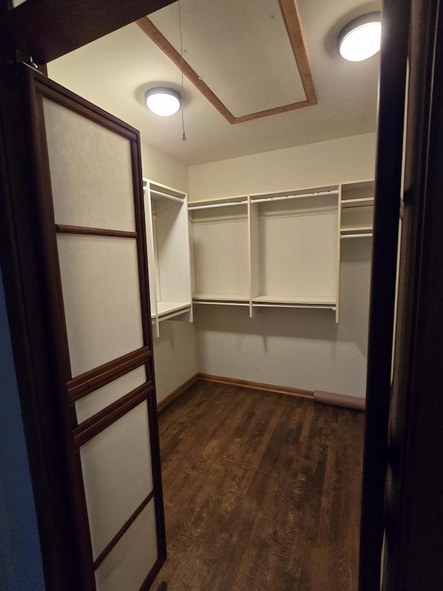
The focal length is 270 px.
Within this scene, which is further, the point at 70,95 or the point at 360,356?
the point at 360,356

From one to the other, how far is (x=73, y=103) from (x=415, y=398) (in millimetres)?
1240

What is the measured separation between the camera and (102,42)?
4.39 feet

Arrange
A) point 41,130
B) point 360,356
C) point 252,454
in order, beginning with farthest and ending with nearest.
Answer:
point 360,356 > point 252,454 > point 41,130

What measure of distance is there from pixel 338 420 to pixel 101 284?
8.69 feet

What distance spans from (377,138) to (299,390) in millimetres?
3131

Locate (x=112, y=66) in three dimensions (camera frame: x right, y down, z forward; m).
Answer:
(-0.62, -1.30, 1.53)

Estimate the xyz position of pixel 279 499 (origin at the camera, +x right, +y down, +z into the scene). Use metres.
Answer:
(0.40, 1.39, 1.83)

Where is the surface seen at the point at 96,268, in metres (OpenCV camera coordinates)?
(-0.49, -0.11, 1.05)

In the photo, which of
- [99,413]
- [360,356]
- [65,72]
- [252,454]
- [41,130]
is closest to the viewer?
[41,130]

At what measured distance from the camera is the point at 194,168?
332 centimetres

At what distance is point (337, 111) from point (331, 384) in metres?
2.63

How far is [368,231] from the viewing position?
8.16ft

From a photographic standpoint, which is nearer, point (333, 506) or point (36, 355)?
point (36, 355)

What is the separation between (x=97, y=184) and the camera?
1044mm

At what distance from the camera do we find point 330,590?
1.32 metres

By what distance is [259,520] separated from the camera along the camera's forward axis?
1689 millimetres

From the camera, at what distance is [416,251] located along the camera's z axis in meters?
0.37

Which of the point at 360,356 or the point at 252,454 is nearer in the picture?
the point at 252,454

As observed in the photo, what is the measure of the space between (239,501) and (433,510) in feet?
6.01

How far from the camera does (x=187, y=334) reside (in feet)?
11.3

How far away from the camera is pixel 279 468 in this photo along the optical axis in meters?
2.10

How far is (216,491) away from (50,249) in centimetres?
194
